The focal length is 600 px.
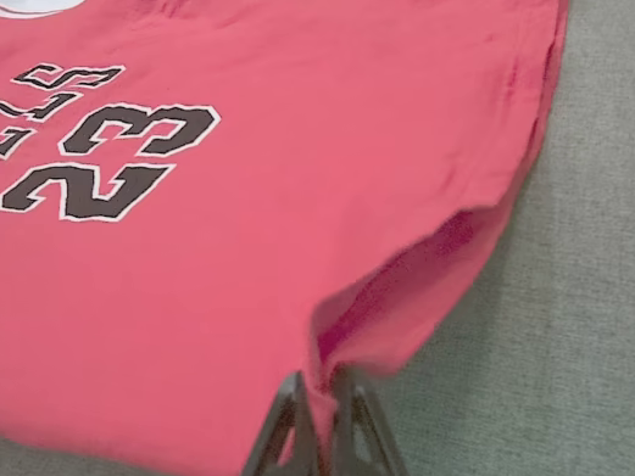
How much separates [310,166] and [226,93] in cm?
7.6

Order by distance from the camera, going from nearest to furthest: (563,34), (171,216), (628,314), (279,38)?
(628,314)
(171,216)
(563,34)
(279,38)

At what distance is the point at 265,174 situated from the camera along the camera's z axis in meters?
0.248

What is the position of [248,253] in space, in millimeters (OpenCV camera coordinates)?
(-25, 6, 216)

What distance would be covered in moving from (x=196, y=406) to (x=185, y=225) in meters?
0.088

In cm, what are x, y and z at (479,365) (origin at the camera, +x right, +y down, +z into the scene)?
(5.3, 4.1, 19.0)

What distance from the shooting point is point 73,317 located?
0.199 metres

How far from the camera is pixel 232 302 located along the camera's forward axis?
0.648 ft

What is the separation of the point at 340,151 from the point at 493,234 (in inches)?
3.02

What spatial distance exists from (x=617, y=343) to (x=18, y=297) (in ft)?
0.661

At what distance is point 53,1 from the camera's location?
1.378 feet

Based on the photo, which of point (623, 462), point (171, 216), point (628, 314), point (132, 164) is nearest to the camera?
point (623, 462)

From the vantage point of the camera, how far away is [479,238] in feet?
0.655

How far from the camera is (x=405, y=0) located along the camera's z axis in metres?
0.334

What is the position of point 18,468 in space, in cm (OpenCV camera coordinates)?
(-10.6, 8.1, 20.1)

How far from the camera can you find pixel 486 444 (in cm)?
17.4

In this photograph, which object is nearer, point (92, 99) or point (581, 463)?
point (581, 463)

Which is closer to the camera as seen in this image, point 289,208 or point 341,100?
point 289,208

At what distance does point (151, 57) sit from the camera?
34.1cm

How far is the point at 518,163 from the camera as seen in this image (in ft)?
0.744

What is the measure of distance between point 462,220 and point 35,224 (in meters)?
0.167

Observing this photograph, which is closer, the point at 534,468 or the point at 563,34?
the point at 534,468

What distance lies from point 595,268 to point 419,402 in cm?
7.8
